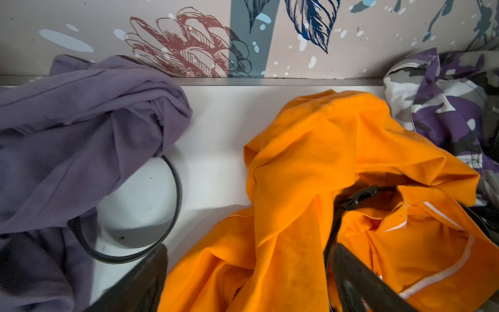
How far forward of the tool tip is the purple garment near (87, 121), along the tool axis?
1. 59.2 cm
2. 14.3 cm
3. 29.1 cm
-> 2
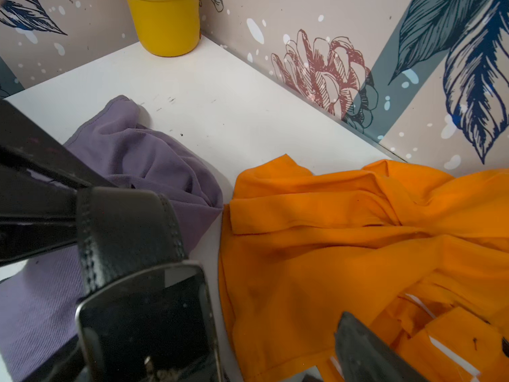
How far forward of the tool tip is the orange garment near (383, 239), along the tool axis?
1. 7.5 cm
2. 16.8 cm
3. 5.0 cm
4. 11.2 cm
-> 2
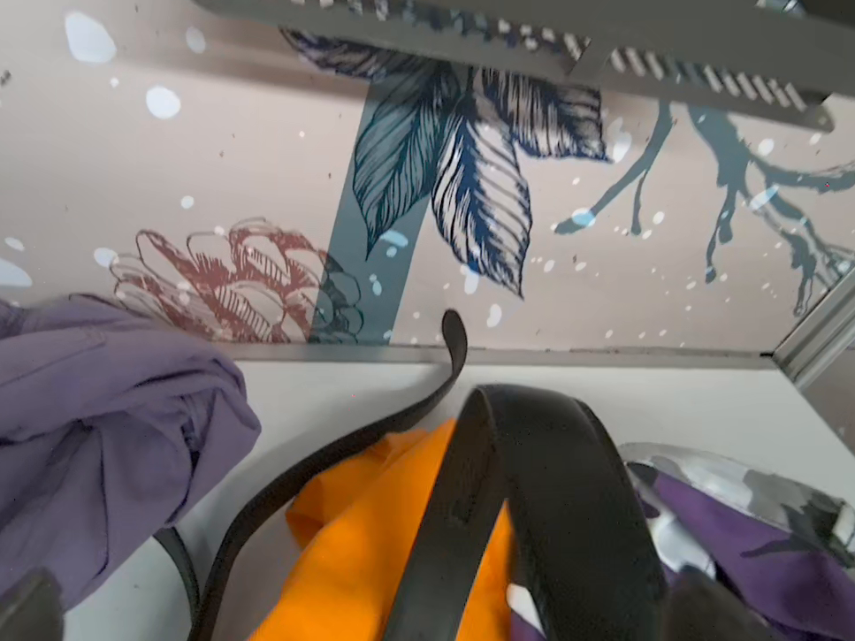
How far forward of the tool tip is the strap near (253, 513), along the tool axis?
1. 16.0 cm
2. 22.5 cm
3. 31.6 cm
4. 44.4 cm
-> 2
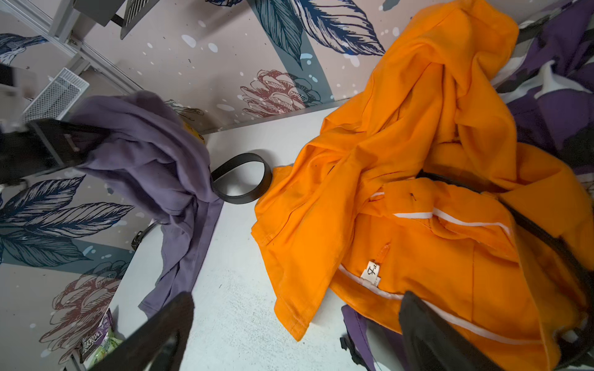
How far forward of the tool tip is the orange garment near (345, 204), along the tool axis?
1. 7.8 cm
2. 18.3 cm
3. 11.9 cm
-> 2
